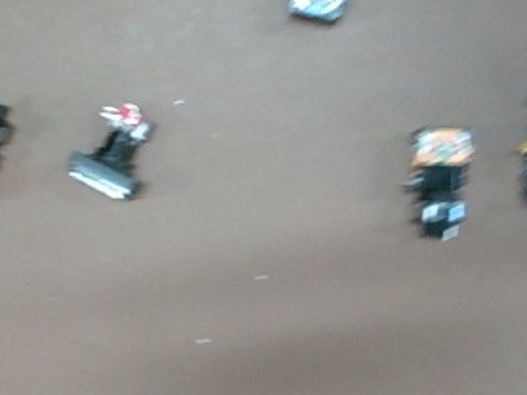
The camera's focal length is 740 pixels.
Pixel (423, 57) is zero centimetres above the floor.
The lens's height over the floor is fifty-five centimetres.
